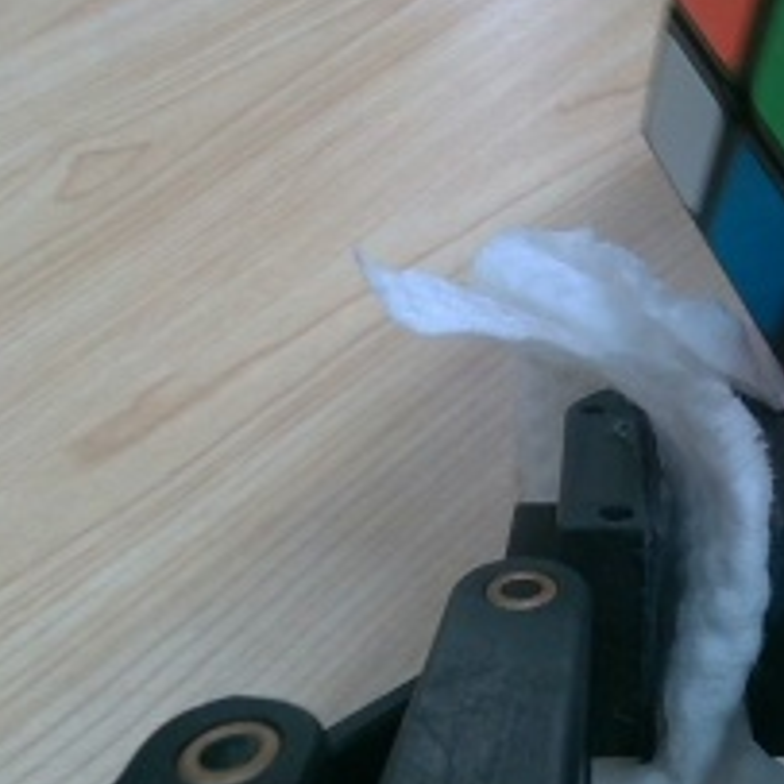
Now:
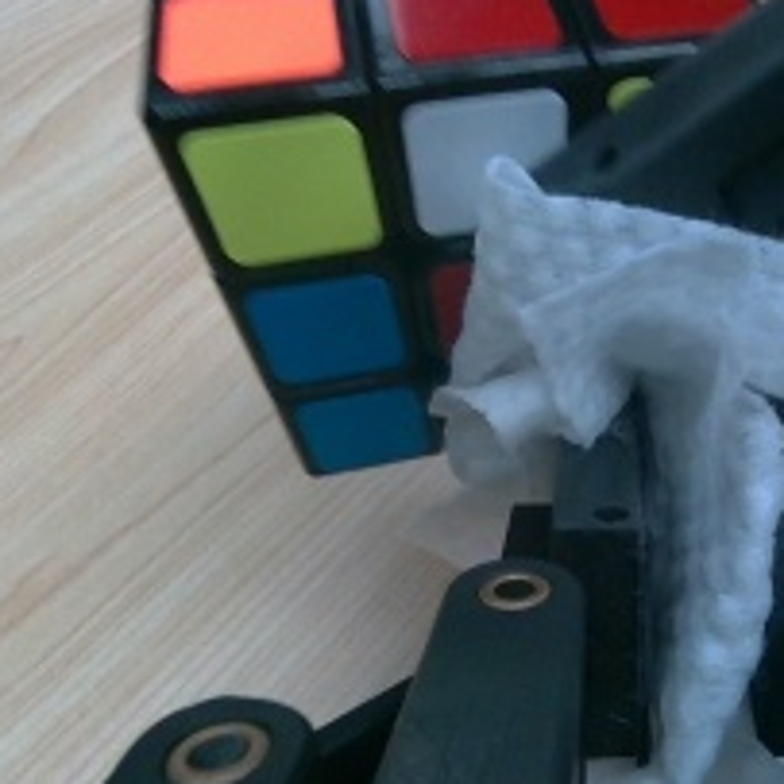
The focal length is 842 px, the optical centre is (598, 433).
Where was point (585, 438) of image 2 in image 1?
moved
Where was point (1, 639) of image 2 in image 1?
[118, 454]
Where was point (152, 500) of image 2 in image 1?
[292, 326]
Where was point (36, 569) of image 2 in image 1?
[159, 385]
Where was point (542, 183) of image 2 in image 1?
moved
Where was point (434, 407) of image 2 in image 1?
moved
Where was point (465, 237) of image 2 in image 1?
moved
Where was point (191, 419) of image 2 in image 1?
[337, 246]
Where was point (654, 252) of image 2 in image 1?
moved
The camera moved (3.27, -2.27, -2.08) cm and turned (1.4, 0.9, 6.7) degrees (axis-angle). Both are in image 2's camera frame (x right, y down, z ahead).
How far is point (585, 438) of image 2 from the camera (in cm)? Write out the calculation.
Same point in image 1: it moved, so can't triangulate
Estimated depth ~ 8.8 cm
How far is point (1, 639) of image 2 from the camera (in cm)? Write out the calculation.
Same point in image 1: (118, 454)
Lens distortion: small
With the camera's turn undone = (118, 454) rotated by (-1.4, -0.9, -6.7) degrees = (107, 532)
Disparity in y = 532 - 639 = -107 px
Pixels from centre = 532 - 433 = 99 px
Depth = (focal length * move down - pixels from centre * move ahead) / disparity = (842 * (-2.27) - 99 * (-2.08)) / (-107) = (-1911.34 - (-205.92)) / (-107) = -1705.42 / (-107) = 15.9 cm
